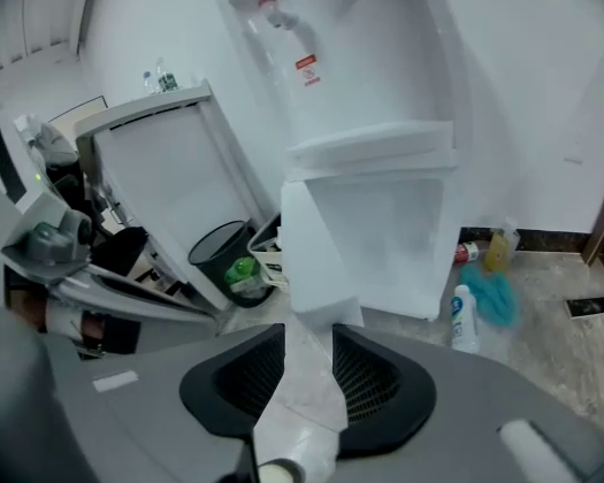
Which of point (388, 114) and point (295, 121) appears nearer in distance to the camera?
point (388, 114)

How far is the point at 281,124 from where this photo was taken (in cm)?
24.6

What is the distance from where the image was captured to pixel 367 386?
2.62 inches

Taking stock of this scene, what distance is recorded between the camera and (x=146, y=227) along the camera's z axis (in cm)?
42.3

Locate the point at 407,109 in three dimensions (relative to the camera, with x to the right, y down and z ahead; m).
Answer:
(0.132, -0.165, 0.163)

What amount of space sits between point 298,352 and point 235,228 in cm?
54.6

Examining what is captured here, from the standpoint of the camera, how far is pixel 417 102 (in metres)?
0.152

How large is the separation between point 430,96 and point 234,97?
0.600 m

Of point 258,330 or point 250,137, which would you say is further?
point 250,137

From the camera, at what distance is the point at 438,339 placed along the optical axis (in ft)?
1.018

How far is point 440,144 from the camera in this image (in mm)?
148

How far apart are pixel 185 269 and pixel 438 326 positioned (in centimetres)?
75.7

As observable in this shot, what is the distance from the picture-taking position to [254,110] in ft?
1.559

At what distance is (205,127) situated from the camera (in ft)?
1.819

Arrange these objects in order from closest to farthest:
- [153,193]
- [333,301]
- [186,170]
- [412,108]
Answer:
1. [333,301]
2. [412,108]
3. [153,193]
4. [186,170]

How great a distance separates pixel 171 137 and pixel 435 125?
712mm

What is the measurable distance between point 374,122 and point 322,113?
77 mm

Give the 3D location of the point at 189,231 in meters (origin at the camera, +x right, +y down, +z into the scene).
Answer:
(-0.401, -0.032, 0.560)

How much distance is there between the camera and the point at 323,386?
0.338 meters

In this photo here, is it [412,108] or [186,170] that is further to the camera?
[186,170]

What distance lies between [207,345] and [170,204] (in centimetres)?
60.4

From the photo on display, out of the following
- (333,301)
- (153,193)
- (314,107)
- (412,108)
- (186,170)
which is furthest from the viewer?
(186,170)

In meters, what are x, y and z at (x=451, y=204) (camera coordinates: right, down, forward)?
(0.226, -0.055, 0.209)
